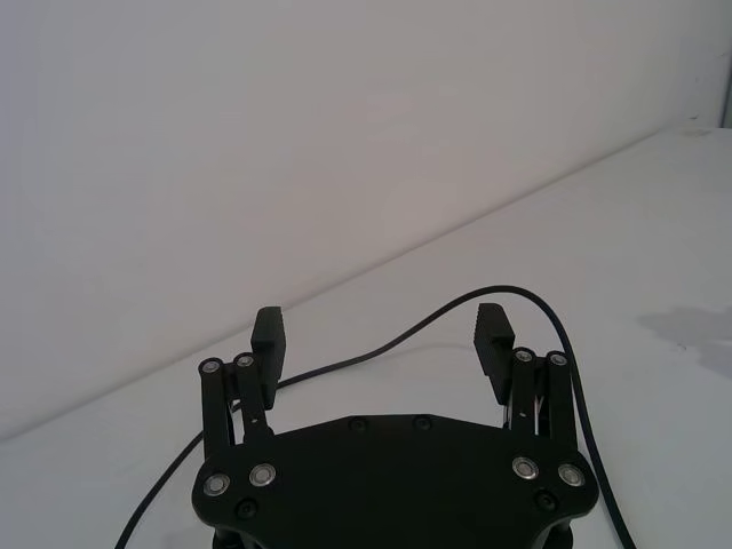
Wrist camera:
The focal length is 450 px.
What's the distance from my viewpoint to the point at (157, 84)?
about 36.0 centimeters
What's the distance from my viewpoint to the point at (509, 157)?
about 56.3 centimeters
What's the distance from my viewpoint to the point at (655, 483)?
about 25.5 centimeters
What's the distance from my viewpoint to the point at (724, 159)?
about 63.9 centimeters
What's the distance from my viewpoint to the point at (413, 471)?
about 10.5 centimeters
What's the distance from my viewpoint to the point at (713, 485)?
about 24.9 centimeters
